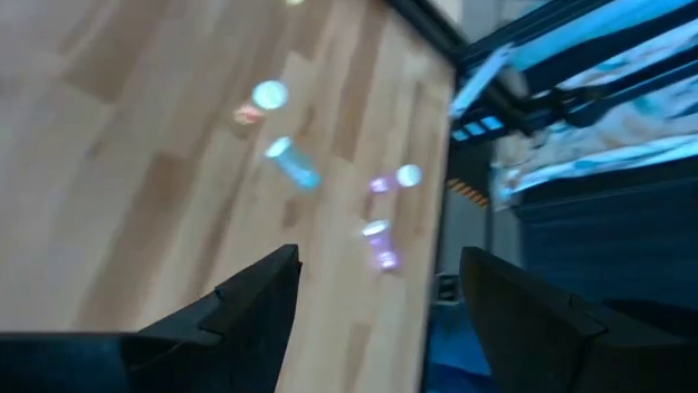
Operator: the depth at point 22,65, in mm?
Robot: 281 millimetres
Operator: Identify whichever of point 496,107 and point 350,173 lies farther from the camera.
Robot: point 496,107
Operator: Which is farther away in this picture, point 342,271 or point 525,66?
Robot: point 525,66
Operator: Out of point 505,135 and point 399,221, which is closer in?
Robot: point 399,221
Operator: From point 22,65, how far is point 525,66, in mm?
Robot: 741 millimetres
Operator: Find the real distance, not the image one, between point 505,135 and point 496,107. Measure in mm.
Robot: 97 millimetres
